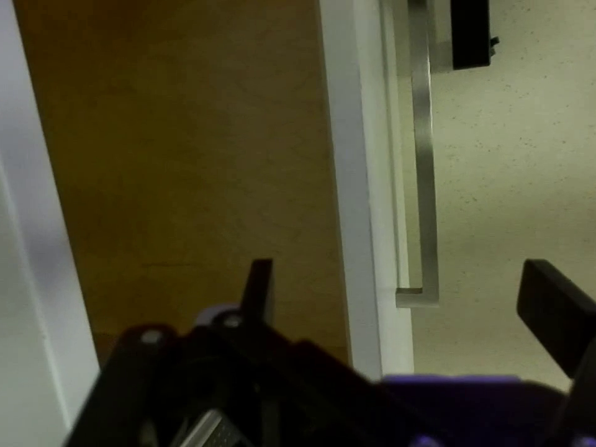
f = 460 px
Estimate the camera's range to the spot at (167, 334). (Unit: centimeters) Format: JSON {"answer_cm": 11.0}
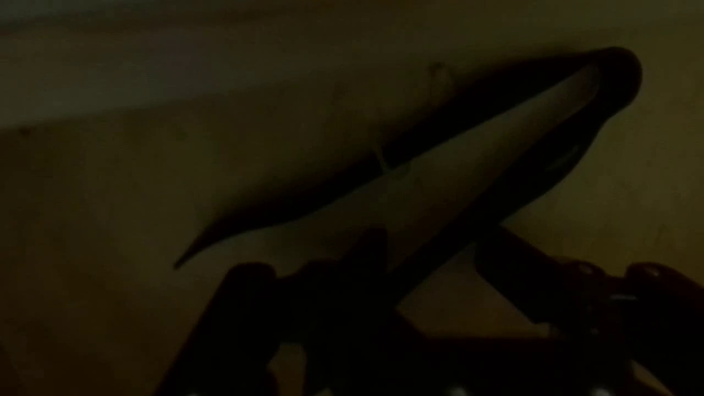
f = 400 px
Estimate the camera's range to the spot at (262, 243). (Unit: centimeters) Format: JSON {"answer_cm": 15.4}
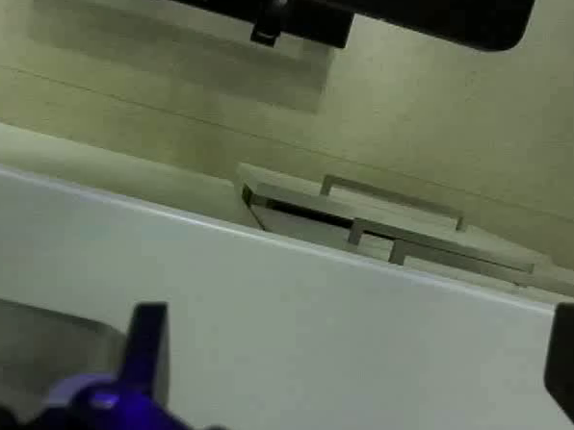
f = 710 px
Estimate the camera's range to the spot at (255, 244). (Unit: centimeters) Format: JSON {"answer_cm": 57.5}
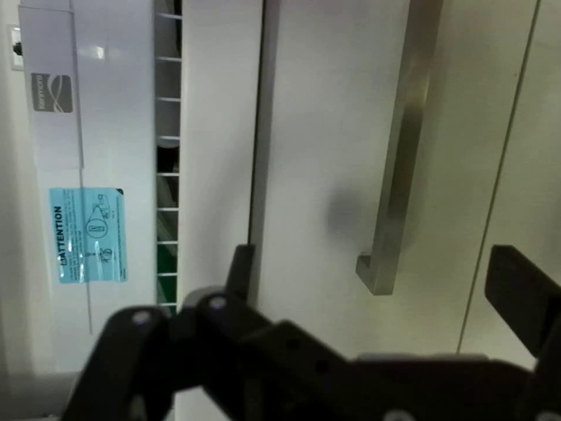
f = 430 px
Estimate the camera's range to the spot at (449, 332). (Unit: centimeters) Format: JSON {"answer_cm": 29.3}
